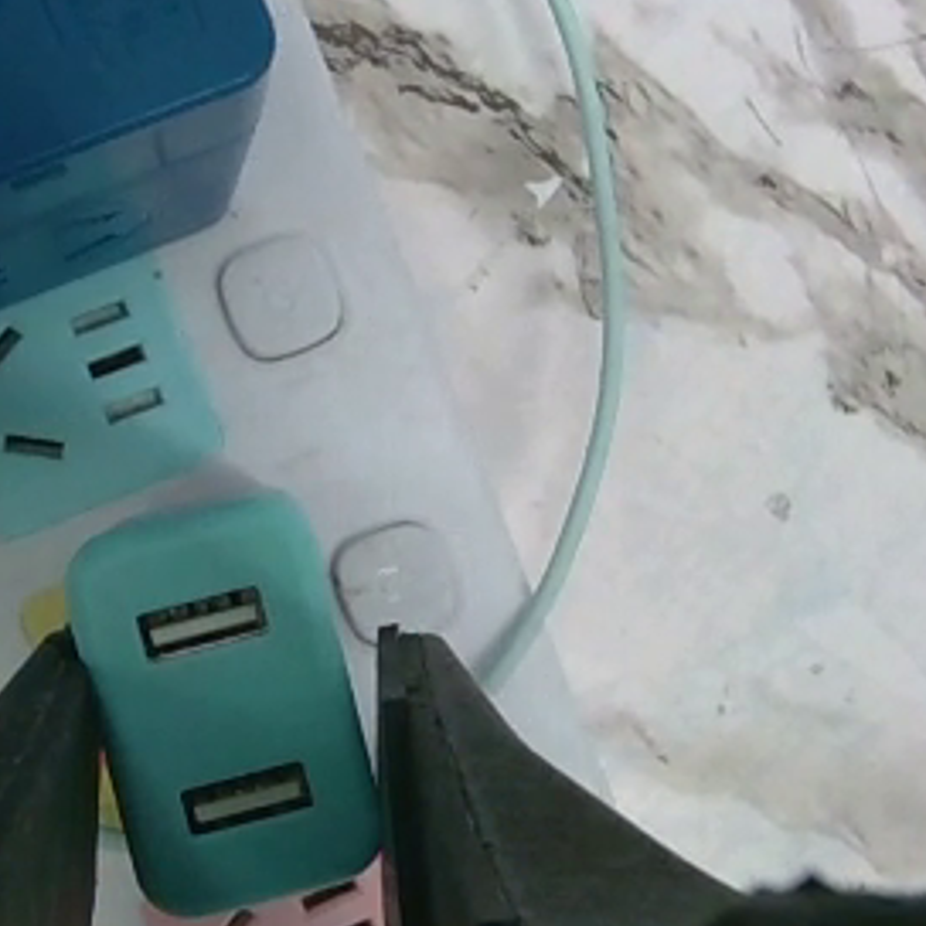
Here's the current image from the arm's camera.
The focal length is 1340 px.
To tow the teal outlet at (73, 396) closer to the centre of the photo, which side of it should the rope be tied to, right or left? right
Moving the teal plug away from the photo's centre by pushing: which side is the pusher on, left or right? right
